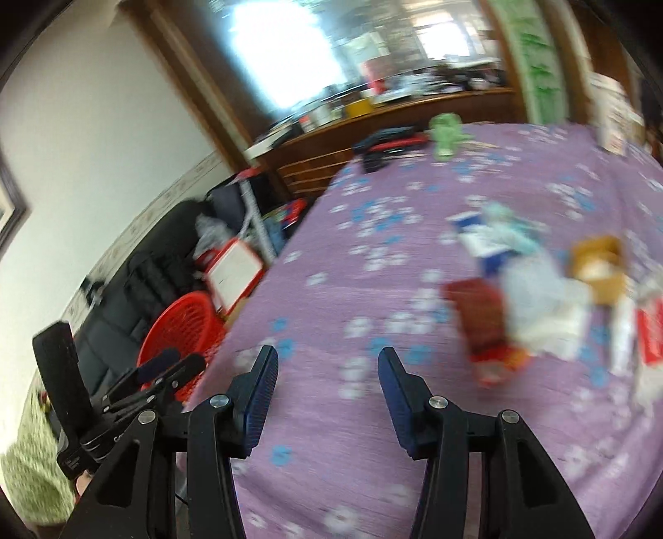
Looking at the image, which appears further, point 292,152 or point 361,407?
point 292,152

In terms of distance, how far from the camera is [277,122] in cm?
113.4

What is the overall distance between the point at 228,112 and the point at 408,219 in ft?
3.933

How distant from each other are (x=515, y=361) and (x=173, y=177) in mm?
1743

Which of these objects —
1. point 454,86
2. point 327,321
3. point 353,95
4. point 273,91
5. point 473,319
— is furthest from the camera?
point 273,91

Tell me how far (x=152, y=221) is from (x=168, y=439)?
1.571 meters

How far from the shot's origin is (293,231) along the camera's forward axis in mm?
1075

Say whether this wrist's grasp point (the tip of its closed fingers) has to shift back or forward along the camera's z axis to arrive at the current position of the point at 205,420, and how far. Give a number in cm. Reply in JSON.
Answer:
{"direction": "back", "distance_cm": 6.4}

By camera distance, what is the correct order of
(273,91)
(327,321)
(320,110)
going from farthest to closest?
(273,91)
(320,110)
(327,321)

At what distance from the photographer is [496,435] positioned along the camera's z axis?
0.057 m

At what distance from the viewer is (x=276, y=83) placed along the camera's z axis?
3.191 ft

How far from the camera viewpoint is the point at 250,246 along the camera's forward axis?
3.419 feet

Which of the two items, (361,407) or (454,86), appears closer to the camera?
(361,407)

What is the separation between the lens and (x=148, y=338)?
16.14 inches

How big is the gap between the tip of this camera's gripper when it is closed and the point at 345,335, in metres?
0.144

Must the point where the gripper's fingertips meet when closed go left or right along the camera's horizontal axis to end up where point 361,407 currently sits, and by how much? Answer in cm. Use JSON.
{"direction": "right", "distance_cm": 3.0}

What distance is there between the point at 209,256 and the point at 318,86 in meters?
0.937

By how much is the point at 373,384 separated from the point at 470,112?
0.834m

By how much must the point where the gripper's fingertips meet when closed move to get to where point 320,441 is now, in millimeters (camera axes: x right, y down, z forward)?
(-7, 103, 70)

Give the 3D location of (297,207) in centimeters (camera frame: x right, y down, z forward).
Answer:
(-13.6, -35.8, 112.0)

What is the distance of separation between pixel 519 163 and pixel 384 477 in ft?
1.703

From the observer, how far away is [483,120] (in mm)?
567

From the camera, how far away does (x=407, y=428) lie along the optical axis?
0.070 metres

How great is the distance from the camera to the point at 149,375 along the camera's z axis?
208 millimetres

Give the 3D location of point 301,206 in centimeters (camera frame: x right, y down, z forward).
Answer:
(-11.5, -35.8, 110.3)

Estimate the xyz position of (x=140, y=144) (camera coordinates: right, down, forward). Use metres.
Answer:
(-1.122, -0.855, 1.042)

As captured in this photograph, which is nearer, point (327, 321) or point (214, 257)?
point (327, 321)
